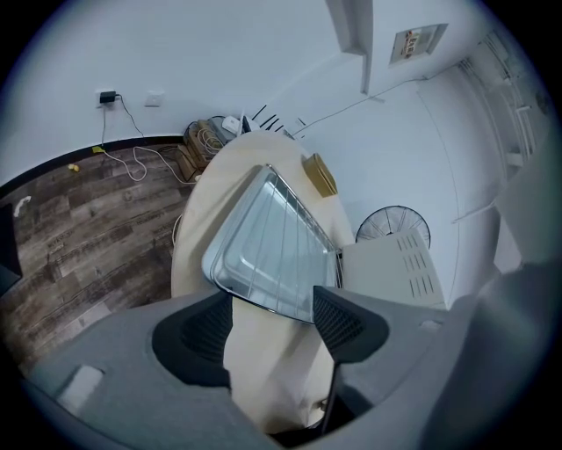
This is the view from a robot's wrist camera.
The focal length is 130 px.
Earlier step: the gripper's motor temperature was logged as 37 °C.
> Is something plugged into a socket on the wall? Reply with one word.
Yes
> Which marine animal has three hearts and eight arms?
An octopus
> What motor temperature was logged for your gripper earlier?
The gripper's motor temperature was logged as 37 °C.
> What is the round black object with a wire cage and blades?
It is an electric fan.
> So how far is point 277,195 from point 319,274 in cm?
20.0 cm.
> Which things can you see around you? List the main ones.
I can see a shiny metal tray with a wire rack, a pale table, a fan, a white boxy appliance, cables, wall sockets and a wood-look floor.
